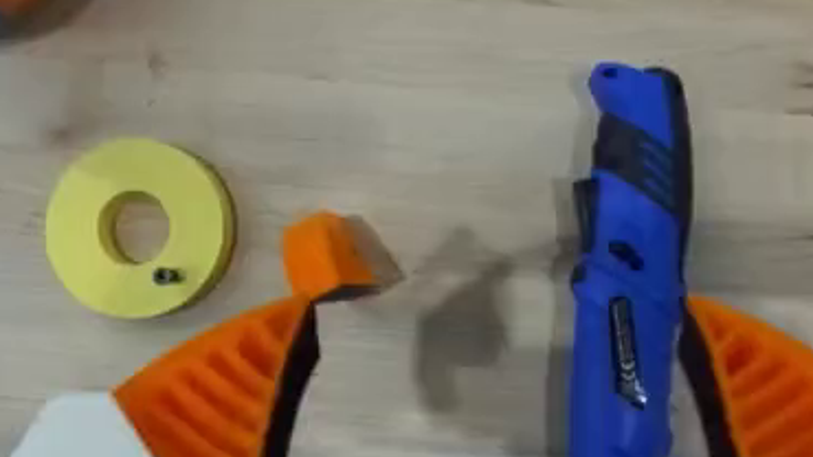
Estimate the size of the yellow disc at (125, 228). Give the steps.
Actual span ≈ 9.3 cm
Opposite edges: (47, 228), (234, 228)
Span in pixels = 234 - 47 = 187 px
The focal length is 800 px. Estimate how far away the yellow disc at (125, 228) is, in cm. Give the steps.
Depth = focal length · actual span / span in pixels = 800 · 9.3 / 187 = 39.8 cm
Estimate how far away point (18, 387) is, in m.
0.412
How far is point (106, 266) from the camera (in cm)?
39.5
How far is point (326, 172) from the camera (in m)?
0.407
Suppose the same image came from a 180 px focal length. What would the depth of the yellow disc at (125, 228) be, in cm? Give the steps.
Depth = focal length · actual span / span in pixels = 180 · 9.3 / 187 = 9.0 cm
